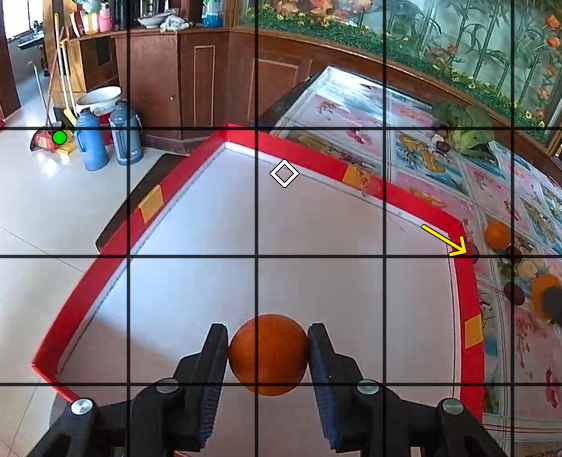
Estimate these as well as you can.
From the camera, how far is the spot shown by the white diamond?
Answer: around 26.4 centimeters
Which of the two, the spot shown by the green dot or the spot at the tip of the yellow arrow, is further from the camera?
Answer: the spot shown by the green dot
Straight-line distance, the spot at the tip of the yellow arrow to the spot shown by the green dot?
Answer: around 212.7 centimeters
